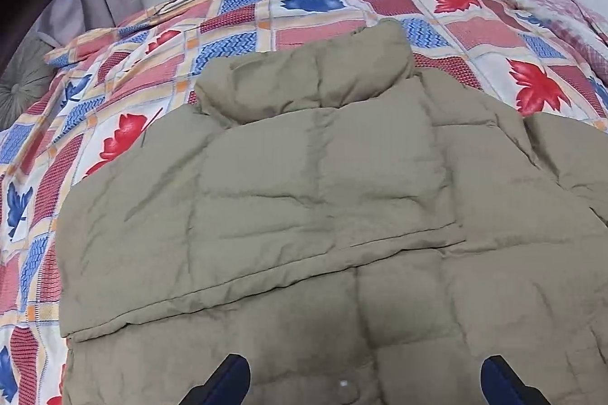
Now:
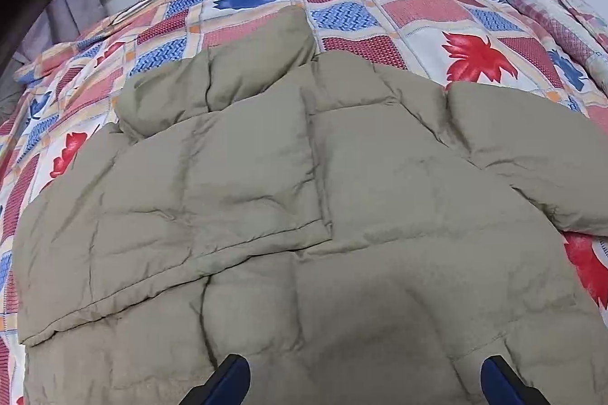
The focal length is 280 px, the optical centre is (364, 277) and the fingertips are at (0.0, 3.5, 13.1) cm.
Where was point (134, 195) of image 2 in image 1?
[249, 179]
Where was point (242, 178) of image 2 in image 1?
[384, 176]
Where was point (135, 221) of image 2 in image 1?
[258, 204]
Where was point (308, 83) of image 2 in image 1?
[422, 97]
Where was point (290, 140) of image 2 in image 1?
[424, 148]
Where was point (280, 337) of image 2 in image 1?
[439, 325]
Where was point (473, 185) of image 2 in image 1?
[563, 203]
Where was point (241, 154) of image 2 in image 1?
[378, 154]
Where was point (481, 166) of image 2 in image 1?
[566, 188]
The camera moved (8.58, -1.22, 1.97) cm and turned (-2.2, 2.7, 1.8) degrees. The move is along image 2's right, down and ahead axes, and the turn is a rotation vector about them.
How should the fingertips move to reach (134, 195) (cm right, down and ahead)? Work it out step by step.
Match in image 1: (249, 179)
Lens distortion: too large to triangulate
Depth ≈ 15.7 cm
Right of the camera ≈ -18.0 cm
Down from the camera ≈ -6.4 cm
From the fingertips = (right, down, depth) - fingertips = (-18.0, -6.4, 15.7) - (0.0, 3.5, 13.1) = (-18.0, -9.9, 2.6) cm
If I closed now, would that point be between the fingertips? no
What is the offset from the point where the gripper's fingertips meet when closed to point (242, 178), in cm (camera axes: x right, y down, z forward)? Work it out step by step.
Match in image 1: (384, 176)
Lens distortion: too large to triangulate
Depth ≈ 16.9 cm
Right of the camera ≈ -8.3 cm
Down from the camera ≈ -6.7 cm
From the fingertips = (right, down, depth) - fingertips = (-8.3, -6.7, 16.9) - (0.0, 3.5, 13.1) = (-8.3, -10.2, 3.8) cm
If I closed now, would that point be between the fingertips? no
